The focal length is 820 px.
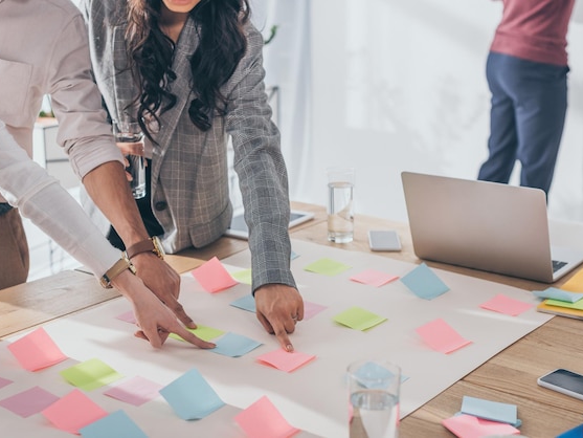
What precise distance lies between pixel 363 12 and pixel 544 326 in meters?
3.08

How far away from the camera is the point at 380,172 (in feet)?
14.6

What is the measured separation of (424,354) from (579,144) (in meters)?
2.58

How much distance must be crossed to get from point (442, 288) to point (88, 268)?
74cm

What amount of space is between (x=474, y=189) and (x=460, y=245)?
6.0 inches

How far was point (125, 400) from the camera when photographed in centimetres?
126

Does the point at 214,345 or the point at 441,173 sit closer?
the point at 214,345

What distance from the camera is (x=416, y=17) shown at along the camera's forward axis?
4126 mm

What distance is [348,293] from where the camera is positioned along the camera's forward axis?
5.62 ft

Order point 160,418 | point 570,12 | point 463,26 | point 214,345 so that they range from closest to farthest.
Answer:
point 160,418 → point 214,345 → point 570,12 → point 463,26

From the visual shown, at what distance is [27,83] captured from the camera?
72.8 inches

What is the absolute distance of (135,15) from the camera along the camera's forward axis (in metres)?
1.90

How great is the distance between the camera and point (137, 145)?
1911 mm

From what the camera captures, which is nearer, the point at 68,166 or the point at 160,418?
the point at 160,418

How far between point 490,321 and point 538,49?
2.09 m

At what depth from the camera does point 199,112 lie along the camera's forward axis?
6.29 feet

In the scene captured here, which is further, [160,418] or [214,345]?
[214,345]

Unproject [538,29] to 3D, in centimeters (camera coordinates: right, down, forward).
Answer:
(101, -77, 332)

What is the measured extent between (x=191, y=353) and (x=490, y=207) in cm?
73

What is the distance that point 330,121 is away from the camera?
4.62 metres

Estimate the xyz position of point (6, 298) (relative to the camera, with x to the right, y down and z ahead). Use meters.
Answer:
(-0.59, 0.16, 1.69)

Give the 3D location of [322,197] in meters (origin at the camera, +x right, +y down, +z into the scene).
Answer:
(0.18, -0.12, 4.71)

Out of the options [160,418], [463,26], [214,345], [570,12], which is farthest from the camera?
[463,26]
